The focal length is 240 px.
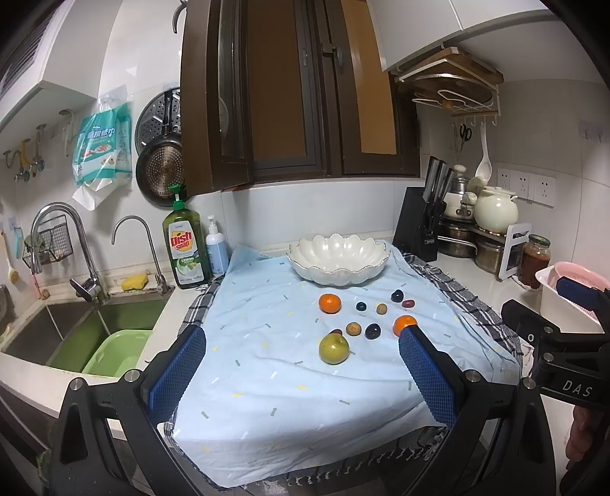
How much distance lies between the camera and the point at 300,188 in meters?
0.71

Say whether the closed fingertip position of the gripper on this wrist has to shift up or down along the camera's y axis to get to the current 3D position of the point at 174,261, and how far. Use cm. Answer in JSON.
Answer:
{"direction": "up", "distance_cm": 3.0}

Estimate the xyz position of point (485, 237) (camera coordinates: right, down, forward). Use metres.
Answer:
(0.562, -0.068, 0.558)

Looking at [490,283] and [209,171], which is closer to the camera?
[209,171]

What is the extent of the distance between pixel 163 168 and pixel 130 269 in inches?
15.11

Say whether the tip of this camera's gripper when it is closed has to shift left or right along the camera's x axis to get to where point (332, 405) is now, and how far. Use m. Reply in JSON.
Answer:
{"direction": "right", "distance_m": 0.040}

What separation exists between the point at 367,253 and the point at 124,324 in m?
0.84

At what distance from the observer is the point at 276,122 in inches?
29.79

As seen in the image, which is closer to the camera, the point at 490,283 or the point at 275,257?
the point at 490,283

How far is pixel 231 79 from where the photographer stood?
507 millimetres

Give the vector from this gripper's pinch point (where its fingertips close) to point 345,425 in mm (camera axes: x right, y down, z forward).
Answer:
(54, 174, 107)

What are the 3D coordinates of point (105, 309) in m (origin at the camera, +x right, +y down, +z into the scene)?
(-0.671, 0.169, 0.579)

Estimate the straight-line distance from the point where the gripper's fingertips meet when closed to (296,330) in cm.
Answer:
31.6

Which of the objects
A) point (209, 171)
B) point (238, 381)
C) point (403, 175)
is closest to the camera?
point (238, 381)

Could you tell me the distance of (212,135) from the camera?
38.3 centimetres

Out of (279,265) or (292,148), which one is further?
(292,148)

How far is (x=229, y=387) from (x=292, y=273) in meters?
0.41

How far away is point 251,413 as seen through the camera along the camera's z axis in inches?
10.19

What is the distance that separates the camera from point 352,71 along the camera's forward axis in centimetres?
64.6

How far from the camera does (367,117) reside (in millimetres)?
739

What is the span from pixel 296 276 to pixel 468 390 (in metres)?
0.59

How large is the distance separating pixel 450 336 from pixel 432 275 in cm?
27.7

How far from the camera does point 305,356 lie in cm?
36.6

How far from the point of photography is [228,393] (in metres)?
0.29

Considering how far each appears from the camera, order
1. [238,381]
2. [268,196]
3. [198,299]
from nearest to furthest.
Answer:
[238,381]
[198,299]
[268,196]

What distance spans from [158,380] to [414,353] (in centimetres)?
10.5

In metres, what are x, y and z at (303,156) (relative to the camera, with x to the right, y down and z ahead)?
(0.005, -0.385, 0.820)
